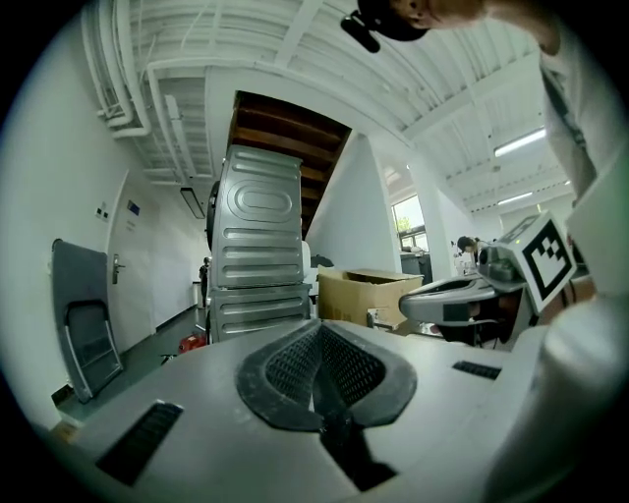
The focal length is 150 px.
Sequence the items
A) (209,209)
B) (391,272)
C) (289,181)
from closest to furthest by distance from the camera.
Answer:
(209,209)
(289,181)
(391,272)

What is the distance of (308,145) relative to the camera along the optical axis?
146.0cm

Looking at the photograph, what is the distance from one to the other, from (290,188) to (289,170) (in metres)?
0.13

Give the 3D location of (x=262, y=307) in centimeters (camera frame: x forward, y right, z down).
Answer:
(66.7, -26.1, 27.3)

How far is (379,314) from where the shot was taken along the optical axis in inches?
26.25

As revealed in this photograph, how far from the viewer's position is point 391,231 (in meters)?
1.17

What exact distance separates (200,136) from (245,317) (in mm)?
2101

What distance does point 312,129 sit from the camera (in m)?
1.26

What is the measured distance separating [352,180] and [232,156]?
1.26 metres

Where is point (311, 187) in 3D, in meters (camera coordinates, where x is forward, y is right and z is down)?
(1.879, -0.078, -0.848)

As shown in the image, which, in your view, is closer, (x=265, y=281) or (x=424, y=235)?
(x=265, y=281)

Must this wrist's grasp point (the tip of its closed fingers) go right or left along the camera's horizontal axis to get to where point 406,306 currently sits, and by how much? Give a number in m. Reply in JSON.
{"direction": "right", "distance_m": 0.093}

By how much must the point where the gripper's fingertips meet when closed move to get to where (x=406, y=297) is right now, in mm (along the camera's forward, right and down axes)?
(44, 97, 1)

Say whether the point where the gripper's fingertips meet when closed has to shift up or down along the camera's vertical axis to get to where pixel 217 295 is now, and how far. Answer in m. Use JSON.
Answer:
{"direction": "down", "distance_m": 0.147}

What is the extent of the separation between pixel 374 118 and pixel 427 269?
1809 mm

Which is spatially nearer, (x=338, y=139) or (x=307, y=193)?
(x=338, y=139)

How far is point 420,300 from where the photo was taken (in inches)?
5.41

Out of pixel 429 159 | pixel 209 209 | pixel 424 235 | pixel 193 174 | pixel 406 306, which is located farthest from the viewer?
pixel 424 235

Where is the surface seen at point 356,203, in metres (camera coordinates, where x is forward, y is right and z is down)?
(1.504, 0.417, -0.499)

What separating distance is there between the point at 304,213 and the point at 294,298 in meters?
1.57

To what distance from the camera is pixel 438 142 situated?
147.9cm

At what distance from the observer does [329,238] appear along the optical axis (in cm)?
191.9

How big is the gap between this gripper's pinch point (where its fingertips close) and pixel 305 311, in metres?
0.72

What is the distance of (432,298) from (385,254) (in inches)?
46.03

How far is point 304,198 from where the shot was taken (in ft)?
6.26

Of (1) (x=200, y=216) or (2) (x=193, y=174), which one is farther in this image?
(1) (x=200, y=216)

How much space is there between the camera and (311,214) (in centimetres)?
211.6
